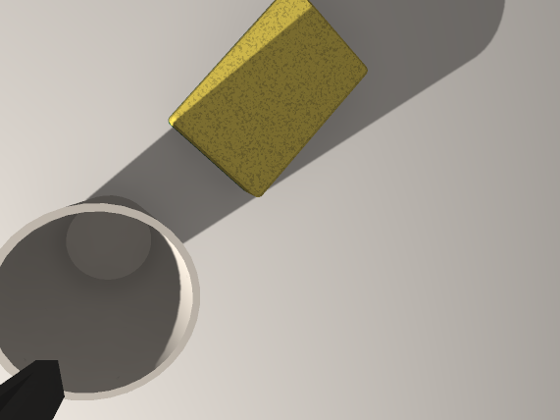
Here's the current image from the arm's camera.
The direct distance between the cup seen at <91, 297> and the sponge seen at <270, 93> works out to 14.9 cm.
Measured from the camera, the sponge seen at <270, 93> is 25.5 cm away.
The cup seen at <91, 297> is at a depth of 24.2 cm.
Going straight from point <405, 385> to point <33, 303> covers 27.8 cm.
The camera sees point <333, 156> at a depth of 30.7 cm.
